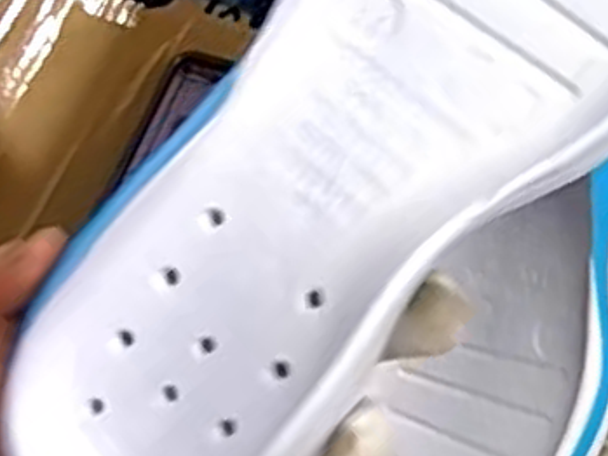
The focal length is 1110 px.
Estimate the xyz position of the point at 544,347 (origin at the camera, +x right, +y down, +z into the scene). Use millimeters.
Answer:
(83, 41, 382)

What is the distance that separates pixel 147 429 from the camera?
28.8 cm

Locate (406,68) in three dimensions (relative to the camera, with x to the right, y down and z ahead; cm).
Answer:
(2.6, -4.0, 27.6)

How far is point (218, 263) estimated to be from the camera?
0.285 metres

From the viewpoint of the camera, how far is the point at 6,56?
0.546 meters

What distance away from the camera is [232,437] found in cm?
28.2

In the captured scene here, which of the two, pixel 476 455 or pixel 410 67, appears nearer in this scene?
pixel 410 67

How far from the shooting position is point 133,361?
0.290m

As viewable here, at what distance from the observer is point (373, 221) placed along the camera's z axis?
274 mm

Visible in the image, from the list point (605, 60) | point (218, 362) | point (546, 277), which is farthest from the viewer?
point (546, 277)

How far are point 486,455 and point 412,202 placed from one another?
5.87 inches

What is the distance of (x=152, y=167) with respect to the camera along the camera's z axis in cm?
27.1

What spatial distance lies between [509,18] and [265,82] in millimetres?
63

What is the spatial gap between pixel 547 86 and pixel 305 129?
0.201 feet

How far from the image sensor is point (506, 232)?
39.4cm

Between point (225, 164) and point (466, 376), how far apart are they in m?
0.159

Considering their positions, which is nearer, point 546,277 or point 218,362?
point 218,362

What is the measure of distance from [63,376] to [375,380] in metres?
0.155

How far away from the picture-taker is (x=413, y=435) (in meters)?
0.409

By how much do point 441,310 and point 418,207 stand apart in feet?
0.087

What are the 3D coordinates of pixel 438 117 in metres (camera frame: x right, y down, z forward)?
(0.033, -0.027, 0.273)

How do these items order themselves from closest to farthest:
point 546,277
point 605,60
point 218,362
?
point 605,60
point 218,362
point 546,277
